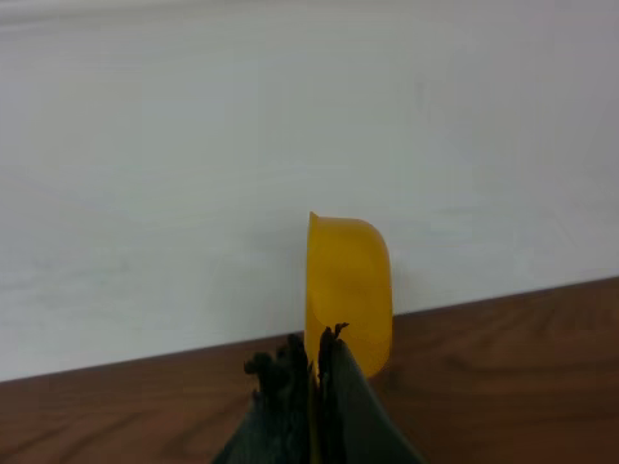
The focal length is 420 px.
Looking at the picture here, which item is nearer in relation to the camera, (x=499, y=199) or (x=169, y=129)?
(x=169, y=129)

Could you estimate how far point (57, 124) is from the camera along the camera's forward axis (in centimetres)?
29.1

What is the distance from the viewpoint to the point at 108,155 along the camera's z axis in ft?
1.026

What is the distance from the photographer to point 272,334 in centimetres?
49.2

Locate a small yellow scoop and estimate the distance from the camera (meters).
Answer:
[348,290], 0.122 meters

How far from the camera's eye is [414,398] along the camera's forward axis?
430 millimetres

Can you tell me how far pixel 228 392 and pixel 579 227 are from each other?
0.430 m

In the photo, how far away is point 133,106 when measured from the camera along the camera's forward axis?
0.965ft

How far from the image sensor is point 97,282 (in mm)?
391

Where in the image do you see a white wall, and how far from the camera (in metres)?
(154, 155), 0.321 metres

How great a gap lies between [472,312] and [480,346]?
1.89 inches

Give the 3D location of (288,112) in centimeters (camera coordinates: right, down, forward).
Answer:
(-1.6, -9.2, 32.0)

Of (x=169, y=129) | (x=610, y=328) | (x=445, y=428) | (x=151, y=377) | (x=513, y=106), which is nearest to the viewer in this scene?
(x=169, y=129)

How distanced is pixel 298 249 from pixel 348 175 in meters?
0.092

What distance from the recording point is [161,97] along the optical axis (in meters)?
0.294

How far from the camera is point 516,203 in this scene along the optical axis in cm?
43.2

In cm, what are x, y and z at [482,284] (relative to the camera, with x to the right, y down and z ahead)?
(21.0, 6.3, 50.9)

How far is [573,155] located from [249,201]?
31.3 cm

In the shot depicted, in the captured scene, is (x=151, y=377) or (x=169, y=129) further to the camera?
(x=151, y=377)
